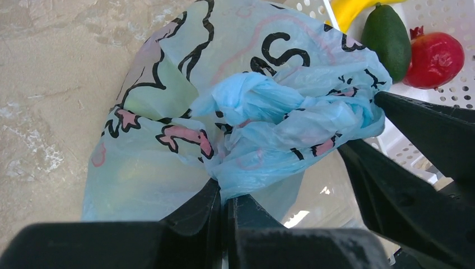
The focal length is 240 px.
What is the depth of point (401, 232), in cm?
11.6
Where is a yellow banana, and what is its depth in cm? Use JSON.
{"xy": [347, 16], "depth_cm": 28.5}
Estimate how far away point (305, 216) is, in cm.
34.5
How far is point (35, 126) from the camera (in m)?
0.23
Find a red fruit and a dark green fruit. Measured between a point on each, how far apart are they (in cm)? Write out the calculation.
Red fruit: at (436, 65), depth ≈ 30.7 cm
Dark green fruit: at (385, 38), depth ≈ 29.3 cm
Gap in the image plane ≈ 8.0 cm
Depth gap = 30.7 - 29.3 = 1.4 cm
Total distance = sqrt(gap in the image plane^2 + depth gap^2) = sqrt(8.0^2 + 1.4^2) = 8.1 cm
